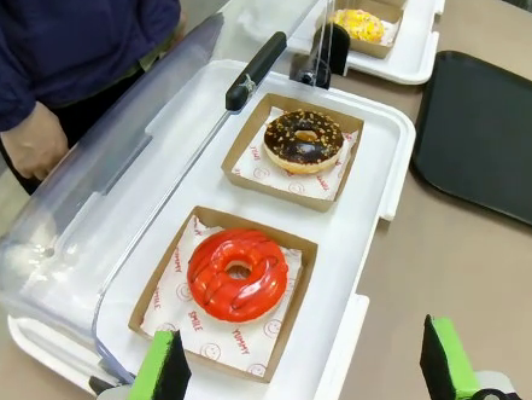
Turning the photo upside down by flipping it top to bottom, on which side would the shallow brown cardboard tray seen at 349,123 appear, left or right?
right

If only the right half of the picture were blacked out, would the shallow brown cardboard tray seen at 349,123 be mostly blacked out too?
yes

